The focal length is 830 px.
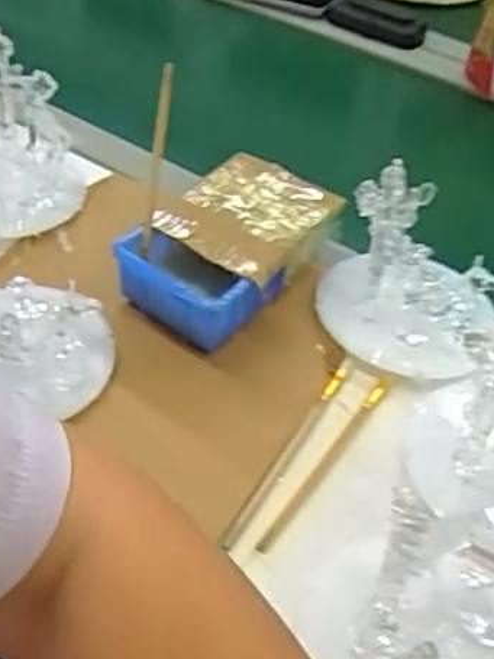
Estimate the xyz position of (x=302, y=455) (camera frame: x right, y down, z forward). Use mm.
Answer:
(34, 79, 529)

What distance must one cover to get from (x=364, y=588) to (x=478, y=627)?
0.204 ft

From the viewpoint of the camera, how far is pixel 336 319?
0.606 meters

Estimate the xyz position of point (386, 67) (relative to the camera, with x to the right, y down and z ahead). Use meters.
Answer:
(0.148, -0.282, 0.887)

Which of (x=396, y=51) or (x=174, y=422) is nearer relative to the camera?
(x=174, y=422)

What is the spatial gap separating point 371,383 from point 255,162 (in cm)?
19.4

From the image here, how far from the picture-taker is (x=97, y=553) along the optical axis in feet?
0.904

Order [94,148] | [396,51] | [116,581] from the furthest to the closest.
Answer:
[396,51]
[94,148]
[116,581]

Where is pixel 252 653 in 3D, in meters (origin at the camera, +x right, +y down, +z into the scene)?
(0.001, 0.105, 0.274)

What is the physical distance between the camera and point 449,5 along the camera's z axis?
1.003 meters

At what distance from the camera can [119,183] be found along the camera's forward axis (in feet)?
2.340

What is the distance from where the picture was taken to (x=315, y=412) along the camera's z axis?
21.70 inches

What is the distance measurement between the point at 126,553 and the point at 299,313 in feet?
1.171

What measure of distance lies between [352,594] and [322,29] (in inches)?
27.74

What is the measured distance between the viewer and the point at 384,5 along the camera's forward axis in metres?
1.011

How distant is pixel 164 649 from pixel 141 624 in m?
0.011

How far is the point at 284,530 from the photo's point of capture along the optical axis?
49.0cm

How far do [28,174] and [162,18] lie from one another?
45.1 cm

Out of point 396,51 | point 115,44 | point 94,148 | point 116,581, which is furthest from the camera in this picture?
point 115,44

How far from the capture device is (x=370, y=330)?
1.960 ft

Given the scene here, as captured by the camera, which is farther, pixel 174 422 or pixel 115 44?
pixel 115 44

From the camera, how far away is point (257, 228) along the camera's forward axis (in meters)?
0.611

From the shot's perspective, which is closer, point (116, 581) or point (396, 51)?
point (116, 581)
